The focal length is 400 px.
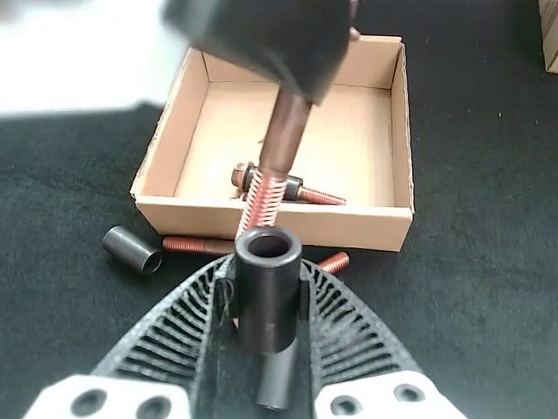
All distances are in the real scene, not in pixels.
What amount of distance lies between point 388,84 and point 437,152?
7.2 cm

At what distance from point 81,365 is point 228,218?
0.372 ft

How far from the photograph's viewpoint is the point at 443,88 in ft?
1.063

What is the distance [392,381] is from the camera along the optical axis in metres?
0.079

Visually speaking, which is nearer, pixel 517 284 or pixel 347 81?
pixel 517 284

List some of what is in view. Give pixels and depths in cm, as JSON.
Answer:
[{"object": "sleeve", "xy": [267, 302], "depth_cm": 11.6}]

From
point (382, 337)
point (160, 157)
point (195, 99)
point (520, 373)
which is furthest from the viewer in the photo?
point (195, 99)

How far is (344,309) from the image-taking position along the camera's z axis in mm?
103

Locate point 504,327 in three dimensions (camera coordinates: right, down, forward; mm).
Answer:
(122, 63, 220)

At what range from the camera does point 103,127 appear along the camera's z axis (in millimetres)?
321

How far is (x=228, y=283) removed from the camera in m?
0.118

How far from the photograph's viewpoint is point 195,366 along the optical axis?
0.087 metres

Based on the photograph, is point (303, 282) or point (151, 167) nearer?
point (303, 282)

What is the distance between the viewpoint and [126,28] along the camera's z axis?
393 millimetres

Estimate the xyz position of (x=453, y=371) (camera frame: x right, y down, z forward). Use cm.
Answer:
(9.0, 8.3, 20.9)

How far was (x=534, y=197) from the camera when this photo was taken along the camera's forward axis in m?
0.262

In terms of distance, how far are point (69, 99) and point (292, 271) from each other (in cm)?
31.4

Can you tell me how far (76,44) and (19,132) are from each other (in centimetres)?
11.5
